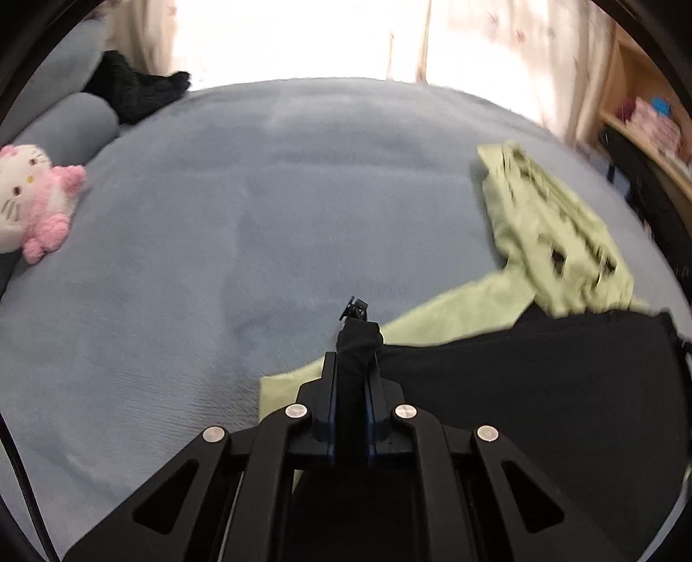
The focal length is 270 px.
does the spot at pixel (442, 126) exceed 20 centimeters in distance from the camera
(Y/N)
Y

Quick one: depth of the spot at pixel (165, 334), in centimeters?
14.7 centimeters

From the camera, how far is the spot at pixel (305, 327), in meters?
0.159 meters

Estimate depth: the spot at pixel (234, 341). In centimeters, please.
15.1 centimeters

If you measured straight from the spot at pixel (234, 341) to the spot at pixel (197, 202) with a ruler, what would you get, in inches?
6.4 inches

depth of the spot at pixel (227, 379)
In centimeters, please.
13.6 centimeters

